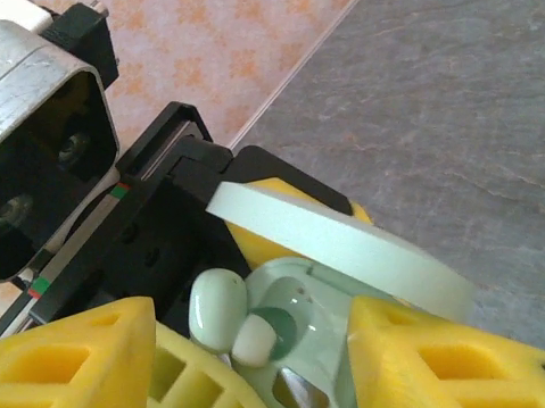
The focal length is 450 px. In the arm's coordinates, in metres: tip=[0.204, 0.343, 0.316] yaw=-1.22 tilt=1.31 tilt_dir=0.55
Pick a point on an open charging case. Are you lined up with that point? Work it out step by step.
Open charging case: pixel (321, 296)
Spot straight below the gripper: (309, 350)
Gap right in the image ≈ 0.007 m
Gap up in the image ≈ 0.010 m
Image right, in the arm's axes = (cos(yaw), sin(yaw)) = (cos(-1.22), sin(-1.22)) = (0.344, -0.939)
Image up, in the arm's axes = (-sin(yaw), cos(yaw)) = (0.939, 0.344)
Move = gap right * image right + gap up * image up = 0.007 * (0.344, -0.939) + 0.010 * (0.939, 0.344) = (0.012, -0.003) m
New position = tip + move = (0.204, 0.343) + (0.012, -0.003) = (0.216, 0.340) m
Distance to move = sqrt(0.012^2 + (-0.003)^2) = 0.012 m
Lined up (within 0.02 m)? 0.012 < 0.02, so yes
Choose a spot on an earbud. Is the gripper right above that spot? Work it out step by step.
Earbud: pixel (219, 307)
Spot straight below the gripper: (309, 350)
Gap right in the image ≈ -0.016 m
Gap up in the image ≈ 0.010 m
Image right, in the arm's axes = (cos(yaw), sin(yaw)) = (cos(-1.22), sin(-1.22)) = (0.344, -0.939)
Image up, in the arm's axes = (-sin(yaw), cos(yaw)) = (0.939, 0.344)
Move = gap right * image right + gap up * image up = -0.016 * (0.344, -0.939) + 0.010 * (0.939, 0.344) = (0.004, 0.018) m
New position = tip + move = (0.204, 0.343) + (0.004, 0.018) = (0.208, 0.361) m
Distance to move = sqrt(0.004^2 + 0.018^2) = 0.018 m
Lined up (within 0.02 m)? 0.018 < 0.02, so yes
